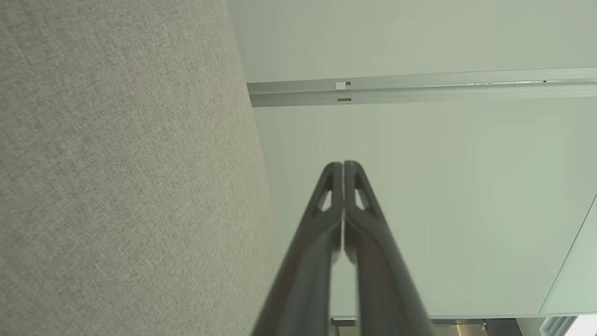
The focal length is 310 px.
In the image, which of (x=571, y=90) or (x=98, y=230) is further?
(x=571, y=90)

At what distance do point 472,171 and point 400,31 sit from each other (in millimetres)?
419

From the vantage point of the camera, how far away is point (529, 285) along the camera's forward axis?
0.98m

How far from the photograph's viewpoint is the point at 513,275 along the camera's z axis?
96.2 cm

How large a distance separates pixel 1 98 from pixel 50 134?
0.083 ft

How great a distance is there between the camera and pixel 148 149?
22.1cm

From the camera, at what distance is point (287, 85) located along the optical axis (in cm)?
75.2

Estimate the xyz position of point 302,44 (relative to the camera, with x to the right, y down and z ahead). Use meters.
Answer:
(0.009, -0.278, 0.681)

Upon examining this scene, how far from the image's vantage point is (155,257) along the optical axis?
22.9cm

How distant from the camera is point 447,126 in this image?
724 mm

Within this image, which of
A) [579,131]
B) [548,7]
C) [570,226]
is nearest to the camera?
[548,7]

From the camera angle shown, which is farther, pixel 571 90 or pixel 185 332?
pixel 571 90

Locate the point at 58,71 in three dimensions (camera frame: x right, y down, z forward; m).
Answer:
(-0.117, -0.047, 0.157)

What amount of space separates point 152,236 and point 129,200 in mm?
34

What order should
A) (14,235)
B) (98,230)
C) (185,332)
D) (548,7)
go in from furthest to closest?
(548,7)
(185,332)
(98,230)
(14,235)

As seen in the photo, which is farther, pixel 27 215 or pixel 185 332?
pixel 185 332

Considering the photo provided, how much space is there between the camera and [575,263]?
0.88 m

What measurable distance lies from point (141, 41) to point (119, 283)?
0.507ft

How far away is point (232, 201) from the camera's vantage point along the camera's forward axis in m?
0.35

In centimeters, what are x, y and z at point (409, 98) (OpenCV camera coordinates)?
(26.5, -16.7, 70.2)

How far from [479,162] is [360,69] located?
1.313 feet

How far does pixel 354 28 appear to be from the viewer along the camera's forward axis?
0.64 m

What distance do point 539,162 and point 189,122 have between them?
84.6 centimetres
